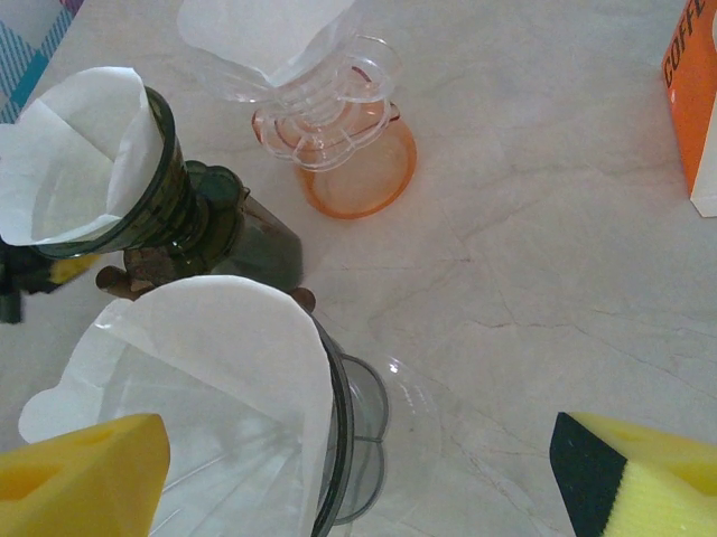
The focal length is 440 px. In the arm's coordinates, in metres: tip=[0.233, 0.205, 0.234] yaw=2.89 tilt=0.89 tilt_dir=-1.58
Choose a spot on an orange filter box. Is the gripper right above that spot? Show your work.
Orange filter box: at (690, 56)
Going straight down, the gripper lands at: (457, 448)
Error right in the picture ≈ 0.173 m
Error up in the picture ≈ 0.226 m
Picture right, in the arm's axes = (cos(yaw), sin(yaw)) = (cos(2.89), sin(2.89)) = (-0.969, 0.249)
Picture up, in the arm's axes = (-sin(yaw), cos(yaw)) = (-0.249, -0.969)
Move = error right × picture right + error up × picture up = 0.173 × (-0.969, 0.249) + 0.226 × (-0.249, -0.969) = (-0.224, -0.176) m
Goal = tip + move = (0.233, 0.205) + (-0.224, -0.176) = (0.009, 0.029) m
Distance to move = √((-0.224)² + (-0.176)²) = 0.285 m
Lined up (within 0.02 m)? 0.285 ≥ 0.02, so no
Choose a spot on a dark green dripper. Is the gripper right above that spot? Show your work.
Dark green dripper: at (195, 224)
Going straight down, the gripper lands at: (457, 448)
Error right in the picture ≈ -0.133 m
Error up in the picture ≈ 0.126 m
Picture right, in the arm's axes = (cos(yaw), sin(yaw)) = (cos(2.89), sin(2.89)) = (-0.969, 0.249)
Picture up, in the arm's axes = (-sin(yaw), cos(yaw)) = (-0.249, -0.969)
Move = error right × picture right + error up × picture up = -0.133 × (-0.969, 0.249) + 0.126 × (-0.249, -0.969) = (0.098, -0.155) m
Goal = tip + move = (0.233, 0.205) + (0.098, -0.155) = (0.331, 0.050) m
Distance to move = √(0.098² + (-0.155)²) = 0.183 m
Lined up (within 0.02 m)? 0.183 ≥ 0.02, so no
